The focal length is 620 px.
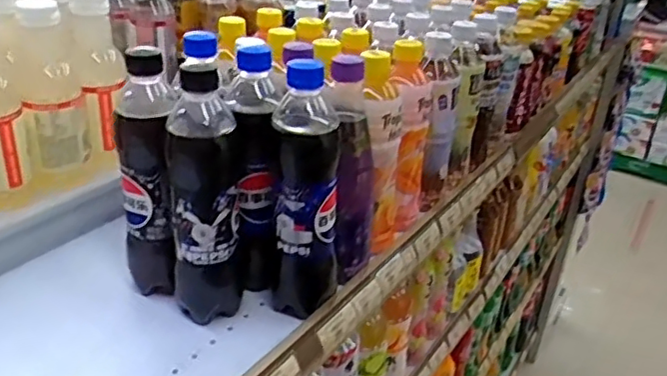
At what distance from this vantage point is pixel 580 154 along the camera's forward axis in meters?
1.93

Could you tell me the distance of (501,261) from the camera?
1.22 meters

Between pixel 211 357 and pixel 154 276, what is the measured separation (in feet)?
0.36

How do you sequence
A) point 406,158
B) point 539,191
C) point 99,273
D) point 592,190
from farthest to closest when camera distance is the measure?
point 592,190 > point 539,191 > point 406,158 > point 99,273

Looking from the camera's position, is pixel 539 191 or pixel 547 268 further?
pixel 547 268

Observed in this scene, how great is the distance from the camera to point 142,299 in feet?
1.96

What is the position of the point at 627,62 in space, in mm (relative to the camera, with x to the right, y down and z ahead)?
(924, -394, 1944)

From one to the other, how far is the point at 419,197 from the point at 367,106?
0.667 feet

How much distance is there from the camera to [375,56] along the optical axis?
1.989ft

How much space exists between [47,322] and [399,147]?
0.39 m

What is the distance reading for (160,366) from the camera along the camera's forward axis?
522mm

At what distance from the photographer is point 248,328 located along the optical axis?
568 mm

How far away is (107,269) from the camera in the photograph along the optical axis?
62.7 centimetres

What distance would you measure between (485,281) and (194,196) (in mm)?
800

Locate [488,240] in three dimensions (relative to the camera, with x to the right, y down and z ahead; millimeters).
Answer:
(293, 99, 1169)

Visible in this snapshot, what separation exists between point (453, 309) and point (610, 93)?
1.21m

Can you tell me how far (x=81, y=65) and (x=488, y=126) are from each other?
0.56 m

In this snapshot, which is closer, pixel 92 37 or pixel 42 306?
pixel 42 306

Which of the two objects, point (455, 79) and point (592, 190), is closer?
point (455, 79)

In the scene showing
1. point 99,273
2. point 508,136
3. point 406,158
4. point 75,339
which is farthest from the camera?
point 508,136

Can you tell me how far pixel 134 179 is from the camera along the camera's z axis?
1.779ft

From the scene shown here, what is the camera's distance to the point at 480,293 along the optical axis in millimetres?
1139

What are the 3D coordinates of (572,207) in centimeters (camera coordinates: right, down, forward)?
(78.2, 6.4, 202.3)
